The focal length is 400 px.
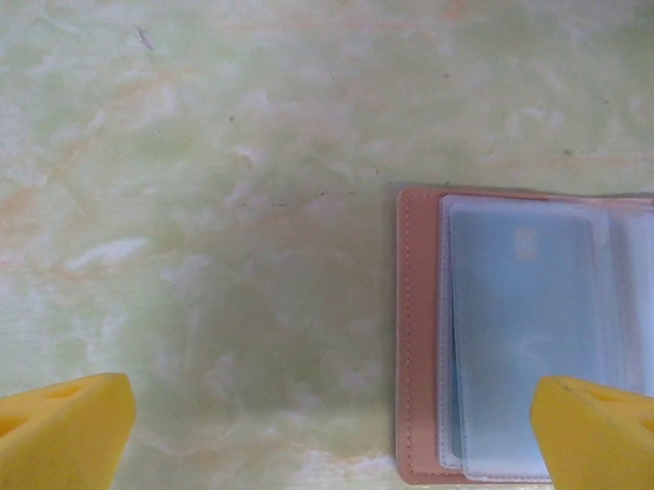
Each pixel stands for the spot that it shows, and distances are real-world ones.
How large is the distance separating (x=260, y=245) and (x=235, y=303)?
0.024m

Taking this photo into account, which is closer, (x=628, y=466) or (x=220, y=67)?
(x=628, y=466)

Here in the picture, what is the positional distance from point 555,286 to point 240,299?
0.381 ft

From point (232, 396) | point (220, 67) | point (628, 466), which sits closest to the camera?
point (628, 466)

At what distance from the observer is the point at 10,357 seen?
0.142 metres

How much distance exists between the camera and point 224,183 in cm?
15.6

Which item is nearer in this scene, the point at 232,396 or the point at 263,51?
the point at 232,396

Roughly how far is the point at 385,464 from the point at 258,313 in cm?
7.1

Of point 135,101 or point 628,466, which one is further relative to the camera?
point 135,101

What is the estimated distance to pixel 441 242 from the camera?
0.489 feet

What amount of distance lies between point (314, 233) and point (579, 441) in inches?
4.08

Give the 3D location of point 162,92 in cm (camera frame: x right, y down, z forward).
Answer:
(-6.6, -6.1, 16.1)

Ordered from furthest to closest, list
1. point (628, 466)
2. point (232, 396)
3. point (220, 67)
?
1. point (220, 67)
2. point (232, 396)
3. point (628, 466)

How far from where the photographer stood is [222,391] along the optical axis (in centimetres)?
14.4

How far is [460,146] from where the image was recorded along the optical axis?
0.535 feet

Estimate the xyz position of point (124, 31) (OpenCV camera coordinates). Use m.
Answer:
(-0.084, -0.088, 0.164)

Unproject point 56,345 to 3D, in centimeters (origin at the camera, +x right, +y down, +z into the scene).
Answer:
(-9.7, 3.6, 14.3)

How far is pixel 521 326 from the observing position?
0.471 feet

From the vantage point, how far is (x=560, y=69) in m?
0.171

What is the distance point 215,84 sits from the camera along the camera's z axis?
16.2cm

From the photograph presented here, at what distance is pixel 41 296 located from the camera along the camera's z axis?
0.146 meters

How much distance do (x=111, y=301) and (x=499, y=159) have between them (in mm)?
160

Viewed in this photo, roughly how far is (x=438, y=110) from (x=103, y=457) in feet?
0.523
